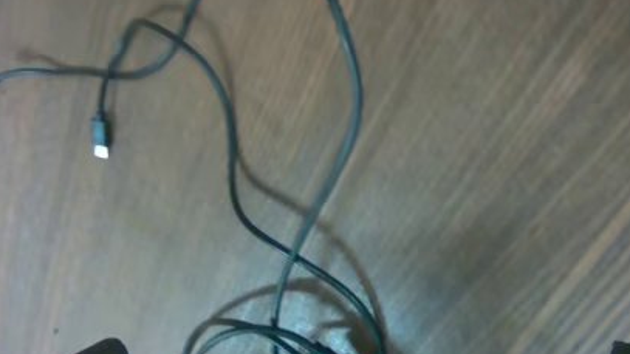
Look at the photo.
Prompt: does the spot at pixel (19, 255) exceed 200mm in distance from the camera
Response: Yes.

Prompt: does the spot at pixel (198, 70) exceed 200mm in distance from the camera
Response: Yes.

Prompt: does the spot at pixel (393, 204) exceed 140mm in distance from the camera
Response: Yes.

